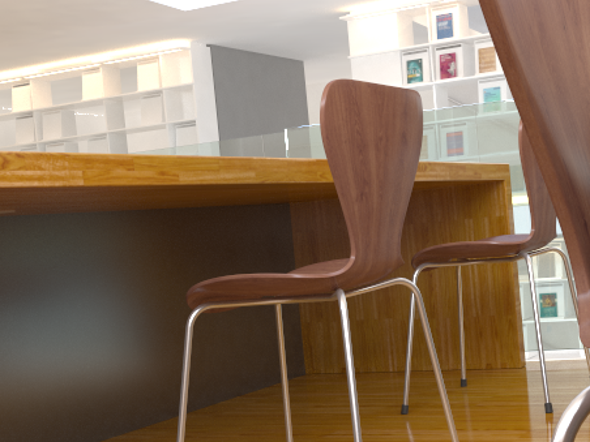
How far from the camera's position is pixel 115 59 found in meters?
11.3

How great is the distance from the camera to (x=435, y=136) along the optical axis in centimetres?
360

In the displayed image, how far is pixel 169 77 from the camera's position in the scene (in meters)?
11.3

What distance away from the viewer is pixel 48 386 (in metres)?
2.66

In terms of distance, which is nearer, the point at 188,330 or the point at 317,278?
the point at 317,278

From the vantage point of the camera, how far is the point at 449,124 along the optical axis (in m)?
3.58

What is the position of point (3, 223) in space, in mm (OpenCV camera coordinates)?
(-642, 7, 2585)

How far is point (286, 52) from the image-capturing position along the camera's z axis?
40.4 ft

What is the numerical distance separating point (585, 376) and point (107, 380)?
50.2 inches

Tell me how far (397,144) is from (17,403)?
3.70 ft

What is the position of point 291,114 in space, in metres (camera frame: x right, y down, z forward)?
(-0.03, -1.15, 12.66)

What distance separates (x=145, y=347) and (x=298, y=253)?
0.86 metres

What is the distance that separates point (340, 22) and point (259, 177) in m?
8.84

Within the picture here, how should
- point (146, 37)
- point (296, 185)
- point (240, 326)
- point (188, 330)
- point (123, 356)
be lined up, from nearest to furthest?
point (188, 330), point (296, 185), point (123, 356), point (240, 326), point (146, 37)

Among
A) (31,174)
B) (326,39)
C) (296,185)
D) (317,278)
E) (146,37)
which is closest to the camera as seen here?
(31,174)

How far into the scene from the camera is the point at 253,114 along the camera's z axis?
1195 cm

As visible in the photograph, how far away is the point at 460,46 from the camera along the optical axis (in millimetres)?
9932

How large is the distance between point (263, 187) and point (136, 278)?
2.63ft

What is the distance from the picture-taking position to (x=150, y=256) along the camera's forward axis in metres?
3.05

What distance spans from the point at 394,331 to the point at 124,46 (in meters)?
7.97

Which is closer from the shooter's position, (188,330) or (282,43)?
(188,330)

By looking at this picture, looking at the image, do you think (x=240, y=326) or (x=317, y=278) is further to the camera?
(x=240, y=326)

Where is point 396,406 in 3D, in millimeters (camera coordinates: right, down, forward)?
(256, 469, 2900)
